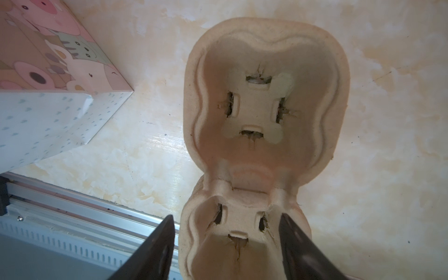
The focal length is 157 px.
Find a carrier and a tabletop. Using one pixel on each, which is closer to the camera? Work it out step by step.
Carrier: pixel (266, 150), depth ≈ 13.5 cm
Tabletop: pixel (157, 145), depth ≈ 21.1 cm
Compare the depths: 13.5 < 21.1
Closer to the camera: carrier
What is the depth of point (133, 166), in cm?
22.4
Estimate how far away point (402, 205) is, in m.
0.185
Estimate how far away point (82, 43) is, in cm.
16.9
